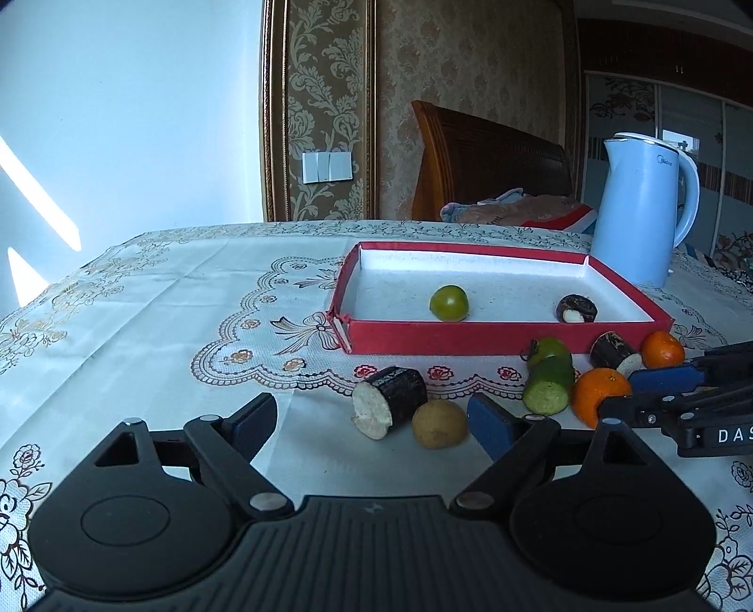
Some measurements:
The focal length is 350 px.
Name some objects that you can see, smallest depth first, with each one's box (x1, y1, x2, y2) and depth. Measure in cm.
- brown potato: [412, 400, 468, 450]; 17.6 cm
- black yam piece: [352, 366, 428, 440]; 18.3 cm
- orange fruit: [570, 368, 632, 429]; 18.5 cm
- green cucumber piece: [523, 354, 575, 416]; 19.3 cm
- black yam piece: [590, 332, 642, 378]; 22.4 cm
- orange fruit: [641, 331, 685, 369]; 22.5 cm
- green round fruit: [527, 337, 572, 370]; 22.6 cm
- black yam piece: [556, 294, 598, 323]; 29.0 cm
- green round fruit: [429, 285, 469, 322]; 29.8 cm
- red white box: [327, 242, 673, 356]; 36.9 cm
- blue electric kettle: [591, 133, 699, 288]; 41.0 cm
- white light switch: [302, 152, 319, 184]; 94.2 cm
- white light switch: [316, 152, 330, 182]; 95.1 cm
- white light switch: [328, 151, 353, 181]; 100.1 cm
- wooden bed headboard: [411, 100, 573, 221]; 132.7 cm

